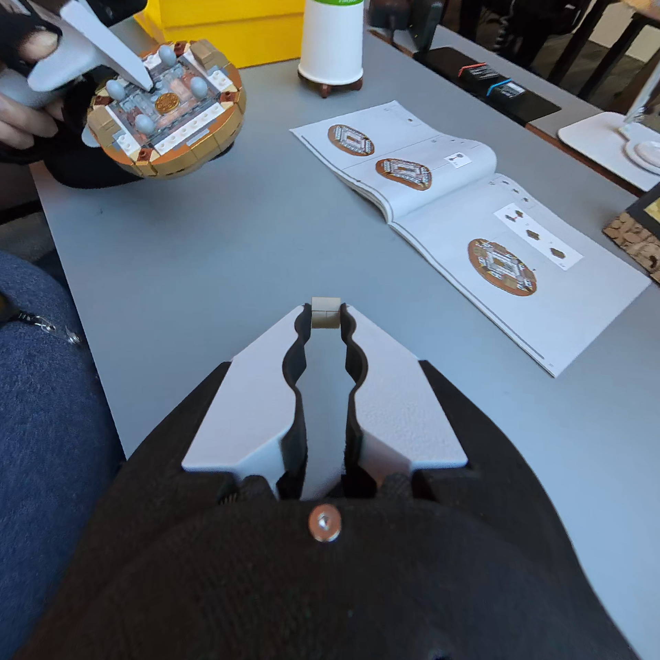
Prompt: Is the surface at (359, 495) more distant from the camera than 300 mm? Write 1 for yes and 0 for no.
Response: 0

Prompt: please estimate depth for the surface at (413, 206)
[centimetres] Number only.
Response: 28.7

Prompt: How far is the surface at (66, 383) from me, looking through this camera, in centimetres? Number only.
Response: 17.4

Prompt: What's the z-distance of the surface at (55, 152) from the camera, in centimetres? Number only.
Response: 25.0

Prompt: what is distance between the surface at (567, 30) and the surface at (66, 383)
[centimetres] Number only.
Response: 233.3

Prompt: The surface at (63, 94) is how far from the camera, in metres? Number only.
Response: 0.213

